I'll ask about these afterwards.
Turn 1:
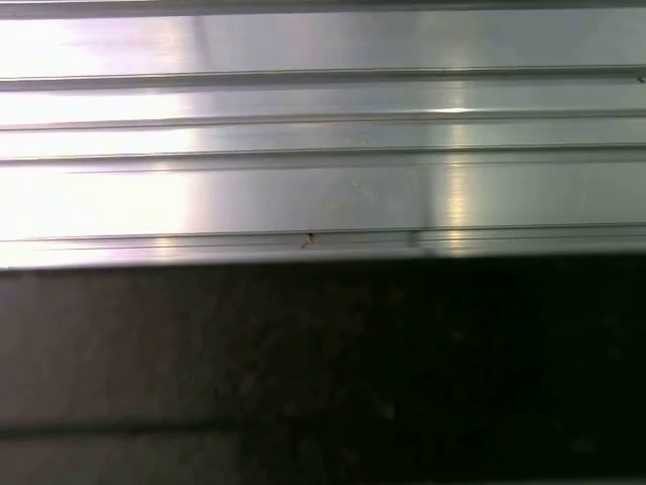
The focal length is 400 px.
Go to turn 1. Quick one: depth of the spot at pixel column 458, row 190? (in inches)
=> Approximately 8.1 inches
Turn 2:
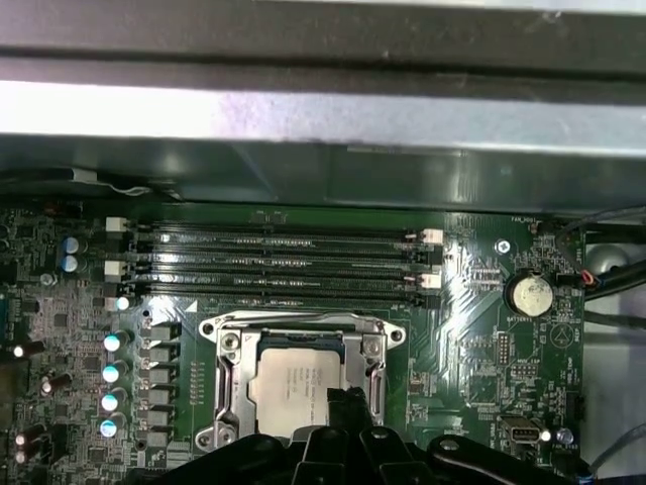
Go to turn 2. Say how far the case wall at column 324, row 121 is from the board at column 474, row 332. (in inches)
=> Approximately 7.0 inches
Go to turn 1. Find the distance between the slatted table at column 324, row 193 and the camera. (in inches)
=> Approximately 8.1 inches
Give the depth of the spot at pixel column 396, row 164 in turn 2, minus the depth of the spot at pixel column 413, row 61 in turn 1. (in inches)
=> -3.5 inches
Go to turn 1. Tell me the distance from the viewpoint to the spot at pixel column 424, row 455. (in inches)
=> Approximately 5.3 inches
